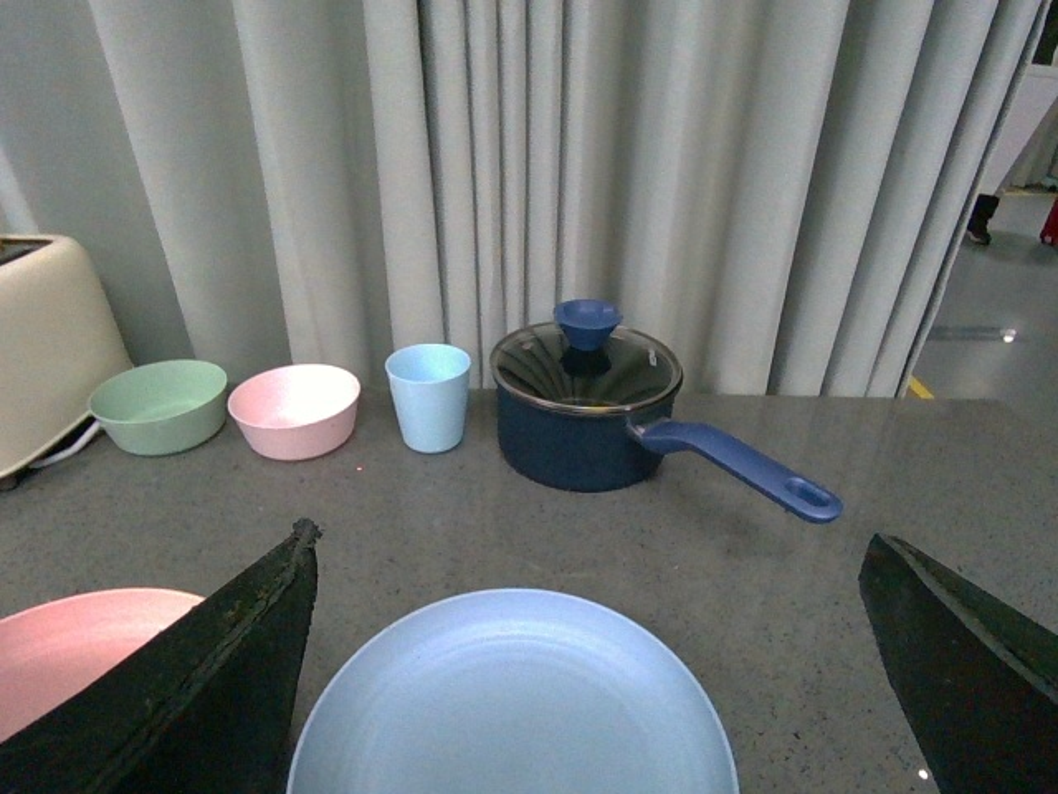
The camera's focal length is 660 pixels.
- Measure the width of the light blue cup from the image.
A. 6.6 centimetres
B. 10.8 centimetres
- A. 6.6 centimetres
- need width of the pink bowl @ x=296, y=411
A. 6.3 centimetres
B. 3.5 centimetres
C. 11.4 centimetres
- C. 11.4 centimetres
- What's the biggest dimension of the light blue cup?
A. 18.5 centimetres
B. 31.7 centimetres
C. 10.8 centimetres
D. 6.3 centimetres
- C. 10.8 centimetres
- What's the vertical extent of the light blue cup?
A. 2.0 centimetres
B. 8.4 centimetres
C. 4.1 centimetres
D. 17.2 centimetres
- B. 8.4 centimetres
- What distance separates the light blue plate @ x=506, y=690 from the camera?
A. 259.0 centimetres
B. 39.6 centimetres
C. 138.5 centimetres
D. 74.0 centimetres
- B. 39.6 centimetres
